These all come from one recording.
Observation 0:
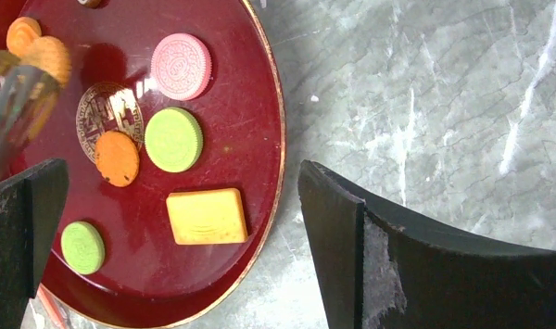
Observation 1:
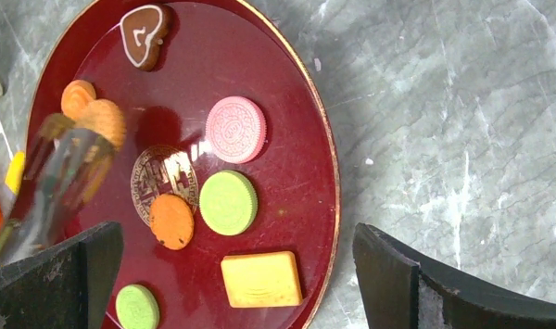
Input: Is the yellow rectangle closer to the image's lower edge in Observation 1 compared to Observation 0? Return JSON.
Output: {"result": "yes"}
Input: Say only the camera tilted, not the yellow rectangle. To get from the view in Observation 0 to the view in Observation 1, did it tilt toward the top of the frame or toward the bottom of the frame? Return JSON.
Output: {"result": "toward the top of the frame"}
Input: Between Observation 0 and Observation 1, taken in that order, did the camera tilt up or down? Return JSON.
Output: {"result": "up"}
